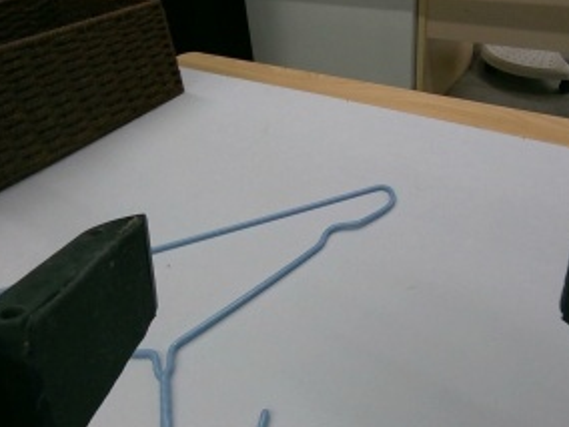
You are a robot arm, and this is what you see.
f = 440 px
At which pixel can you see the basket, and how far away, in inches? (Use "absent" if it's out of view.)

(25, 63), 17.1 inches

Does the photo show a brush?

No.

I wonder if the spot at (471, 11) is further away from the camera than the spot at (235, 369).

Yes.

